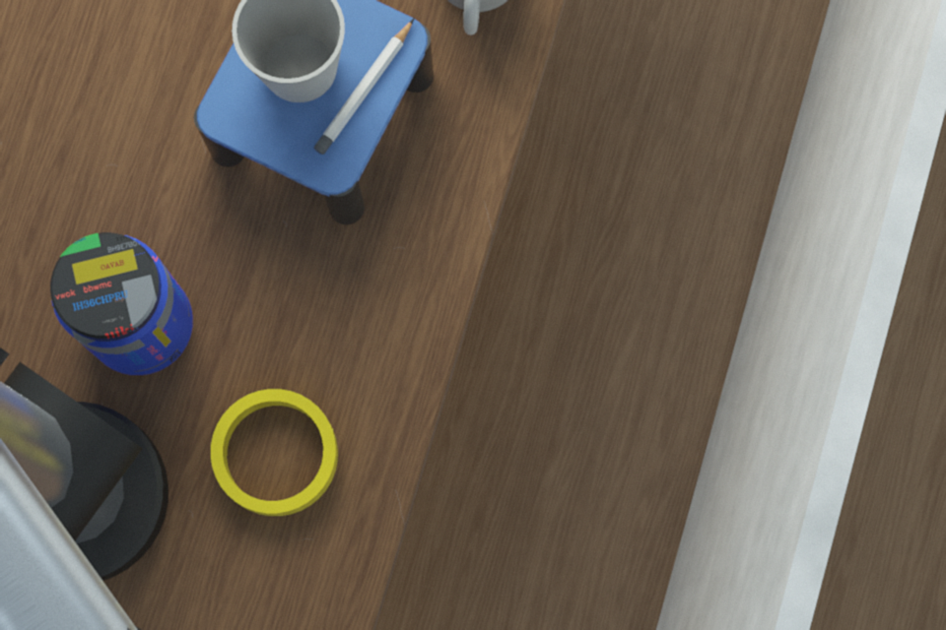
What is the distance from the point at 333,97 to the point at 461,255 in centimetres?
16.4

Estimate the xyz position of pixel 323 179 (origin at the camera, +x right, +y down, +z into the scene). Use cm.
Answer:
(-11.0, -10.0, 143.8)

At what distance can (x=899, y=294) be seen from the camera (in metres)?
2.181

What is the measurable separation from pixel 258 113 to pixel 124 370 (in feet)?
0.723

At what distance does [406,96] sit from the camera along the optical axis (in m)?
1.543

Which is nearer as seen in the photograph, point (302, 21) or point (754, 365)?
point (302, 21)

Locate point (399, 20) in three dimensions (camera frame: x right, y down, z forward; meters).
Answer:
(-0.055, -0.221, 1.461)

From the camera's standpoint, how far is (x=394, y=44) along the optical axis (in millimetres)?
1448

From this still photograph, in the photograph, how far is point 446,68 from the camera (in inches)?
60.94

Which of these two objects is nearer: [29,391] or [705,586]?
[29,391]

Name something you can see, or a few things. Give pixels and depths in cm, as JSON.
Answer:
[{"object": "pencil", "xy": [362, 90], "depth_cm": 144.1}]

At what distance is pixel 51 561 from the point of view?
1033 mm

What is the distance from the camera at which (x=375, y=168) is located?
60.33 inches

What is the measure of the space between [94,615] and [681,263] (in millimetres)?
1251

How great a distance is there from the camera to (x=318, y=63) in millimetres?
1451

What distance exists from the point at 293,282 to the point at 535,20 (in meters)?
0.285

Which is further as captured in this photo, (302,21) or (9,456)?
(302,21)

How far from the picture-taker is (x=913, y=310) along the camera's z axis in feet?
7.142
